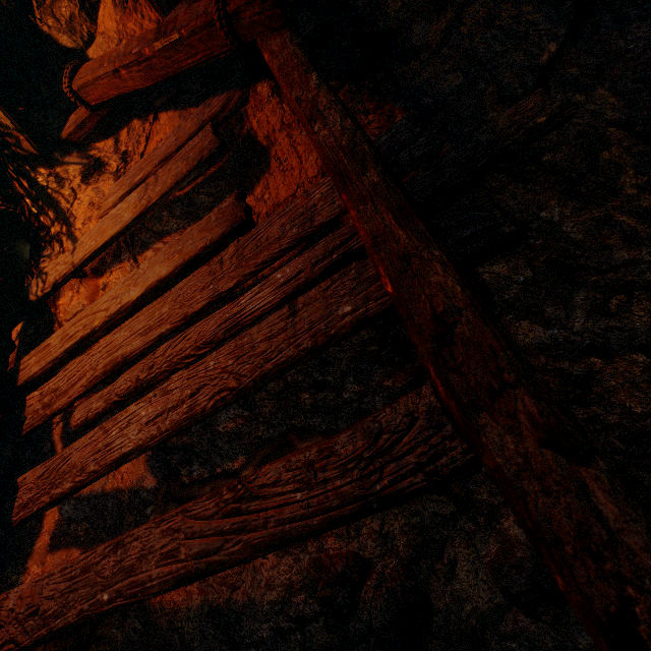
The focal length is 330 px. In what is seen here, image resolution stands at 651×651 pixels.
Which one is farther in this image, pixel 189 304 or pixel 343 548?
pixel 189 304

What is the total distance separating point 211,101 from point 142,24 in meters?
0.98

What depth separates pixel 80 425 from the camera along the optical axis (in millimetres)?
1694

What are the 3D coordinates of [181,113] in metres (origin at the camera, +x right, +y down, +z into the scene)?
(-1.06, -1.56, 2.39)

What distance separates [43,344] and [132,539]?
1.54 metres

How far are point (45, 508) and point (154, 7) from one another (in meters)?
3.24

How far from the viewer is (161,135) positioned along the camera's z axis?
2.46 m

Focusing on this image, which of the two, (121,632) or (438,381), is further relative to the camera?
(121,632)

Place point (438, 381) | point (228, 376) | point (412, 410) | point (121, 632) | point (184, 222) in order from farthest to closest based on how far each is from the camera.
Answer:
1. point (184, 222)
2. point (121, 632)
3. point (228, 376)
4. point (412, 410)
5. point (438, 381)

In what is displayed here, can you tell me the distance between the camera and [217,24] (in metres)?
1.50

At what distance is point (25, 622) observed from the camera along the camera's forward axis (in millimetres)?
1386

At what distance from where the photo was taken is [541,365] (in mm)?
1285

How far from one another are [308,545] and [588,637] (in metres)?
1.04

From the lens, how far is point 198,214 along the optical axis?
7.34 feet

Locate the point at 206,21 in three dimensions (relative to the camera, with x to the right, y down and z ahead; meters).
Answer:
(-0.56, -1.44, 1.54)

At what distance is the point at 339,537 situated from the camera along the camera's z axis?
1418mm

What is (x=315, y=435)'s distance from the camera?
1.63 meters

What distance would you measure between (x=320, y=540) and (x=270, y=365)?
2.73 feet

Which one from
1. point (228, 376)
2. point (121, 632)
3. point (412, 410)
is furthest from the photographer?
point (121, 632)

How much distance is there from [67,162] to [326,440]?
2.94 meters

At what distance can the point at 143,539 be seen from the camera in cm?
124

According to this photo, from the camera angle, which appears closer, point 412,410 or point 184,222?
point 412,410

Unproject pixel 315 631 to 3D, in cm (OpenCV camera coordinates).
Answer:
(-4, 123, 130)
